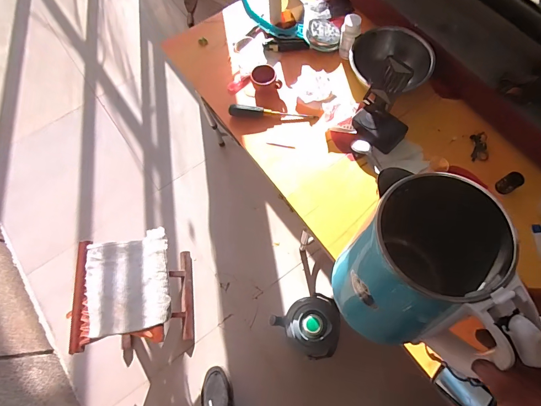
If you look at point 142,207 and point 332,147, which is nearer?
point 332,147

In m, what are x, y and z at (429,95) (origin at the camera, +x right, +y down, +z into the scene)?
(0.410, -0.277, 0.824)

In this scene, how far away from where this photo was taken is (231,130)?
2.753 ft

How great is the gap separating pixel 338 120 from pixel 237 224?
658 millimetres

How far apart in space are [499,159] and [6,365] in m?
1.433

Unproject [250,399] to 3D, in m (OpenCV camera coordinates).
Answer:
(-0.064, 0.662, 1.112)

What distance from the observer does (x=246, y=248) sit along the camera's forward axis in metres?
1.285

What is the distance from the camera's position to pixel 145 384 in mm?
1141

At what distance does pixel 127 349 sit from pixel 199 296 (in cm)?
29.4

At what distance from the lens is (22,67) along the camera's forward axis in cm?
153.8

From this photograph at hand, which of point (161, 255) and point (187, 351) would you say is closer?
point (161, 255)

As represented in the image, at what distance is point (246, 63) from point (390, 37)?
0.375 meters

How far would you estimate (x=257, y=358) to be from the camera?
3.750 feet

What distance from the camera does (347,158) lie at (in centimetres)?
79.4

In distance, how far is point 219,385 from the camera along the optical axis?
107.5 centimetres

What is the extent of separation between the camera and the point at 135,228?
1.321 metres

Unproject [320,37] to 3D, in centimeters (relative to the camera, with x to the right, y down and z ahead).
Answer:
(13.2, -43.4, 85.8)

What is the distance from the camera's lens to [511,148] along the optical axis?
2.410 ft

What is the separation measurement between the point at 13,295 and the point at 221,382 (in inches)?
30.33

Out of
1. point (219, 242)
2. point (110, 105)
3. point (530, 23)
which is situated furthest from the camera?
point (110, 105)

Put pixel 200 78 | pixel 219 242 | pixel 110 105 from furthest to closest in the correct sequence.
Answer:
pixel 110 105 > pixel 219 242 > pixel 200 78

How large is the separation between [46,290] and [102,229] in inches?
11.34

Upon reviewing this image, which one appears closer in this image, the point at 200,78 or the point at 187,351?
the point at 200,78
